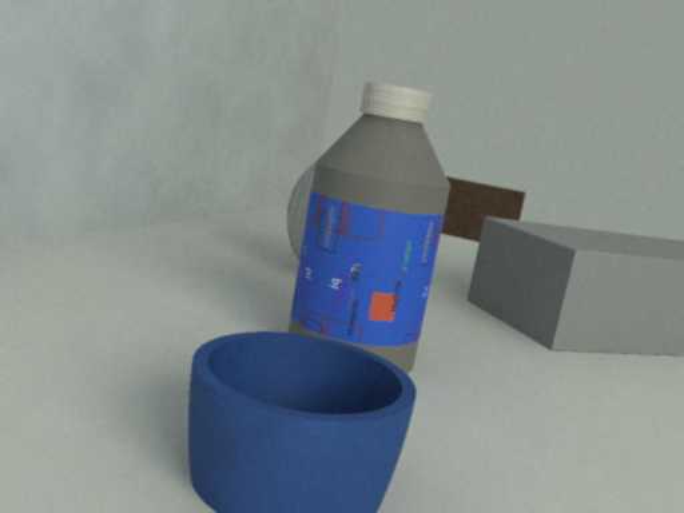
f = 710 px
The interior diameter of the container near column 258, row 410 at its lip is 57 mm.
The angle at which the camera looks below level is 12°.
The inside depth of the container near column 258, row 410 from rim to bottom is 32 mm.
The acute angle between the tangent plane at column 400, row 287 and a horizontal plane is 90°.
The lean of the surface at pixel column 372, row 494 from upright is 9°.
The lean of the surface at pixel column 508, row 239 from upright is 0°.
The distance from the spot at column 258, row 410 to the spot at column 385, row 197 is 135 mm.
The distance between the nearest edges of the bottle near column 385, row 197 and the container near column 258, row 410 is 61 mm.
